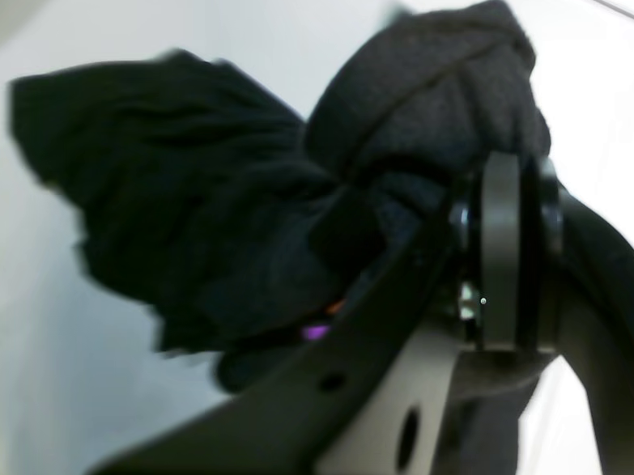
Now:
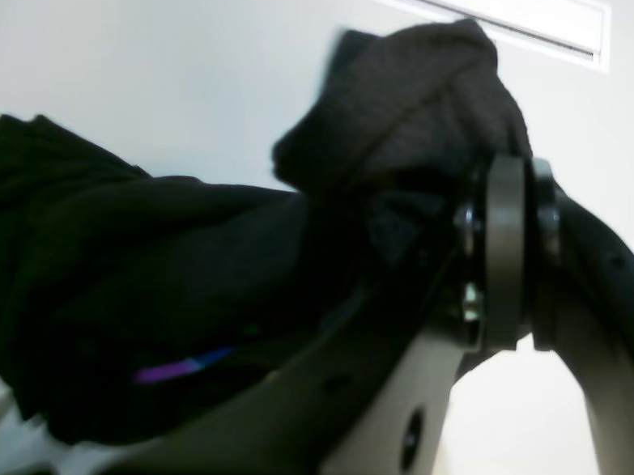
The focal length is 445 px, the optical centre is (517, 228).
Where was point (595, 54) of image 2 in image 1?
out of view
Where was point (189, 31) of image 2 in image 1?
out of view
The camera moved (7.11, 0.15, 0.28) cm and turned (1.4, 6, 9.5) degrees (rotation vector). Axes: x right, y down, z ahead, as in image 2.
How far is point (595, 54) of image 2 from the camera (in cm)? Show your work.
Same point in image 1: out of view, so can't triangulate
Estimated depth ~ 44.3 cm
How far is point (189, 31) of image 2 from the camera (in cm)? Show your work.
Same point in image 1: out of view, so can't triangulate
Estimated depth ~ 34.5 cm
